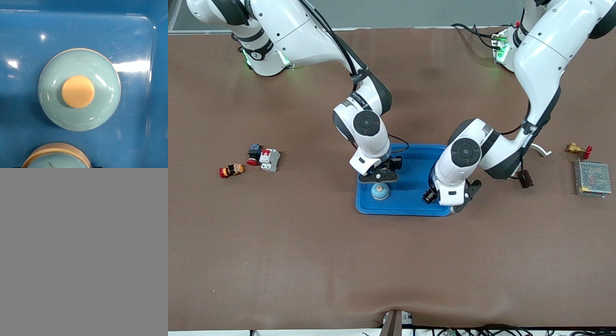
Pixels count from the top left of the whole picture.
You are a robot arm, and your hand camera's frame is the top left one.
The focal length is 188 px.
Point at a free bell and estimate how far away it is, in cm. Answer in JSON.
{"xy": [79, 89], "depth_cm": 11.3}
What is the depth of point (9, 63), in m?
0.158
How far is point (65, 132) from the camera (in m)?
0.160
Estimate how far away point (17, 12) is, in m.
0.153
